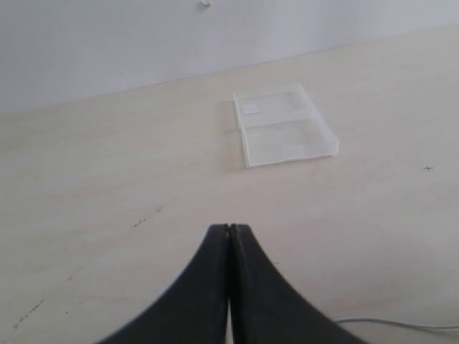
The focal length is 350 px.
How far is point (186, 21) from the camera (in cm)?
60.4
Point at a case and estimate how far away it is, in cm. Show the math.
Pixel: (283, 132)
Edges: (241, 133), (321, 118)
Size in pixels = √((321 - 241)² + (133 - 118)²) = 81 px
Real size ≈ 11.6 cm
Distance = focal length · real size / size in pixels = 350 · 11.6 / 81 = 50.1 cm
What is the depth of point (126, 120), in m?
0.566
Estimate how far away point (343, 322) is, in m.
0.266
